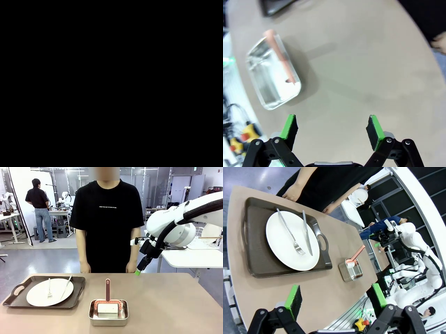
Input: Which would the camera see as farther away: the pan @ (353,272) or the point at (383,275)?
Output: the point at (383,275)
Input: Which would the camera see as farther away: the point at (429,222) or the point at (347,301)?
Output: the point at (429,222)
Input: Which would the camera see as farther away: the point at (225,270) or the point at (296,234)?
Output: the point at (225,270)
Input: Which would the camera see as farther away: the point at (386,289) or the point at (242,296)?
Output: the point at (386,289)
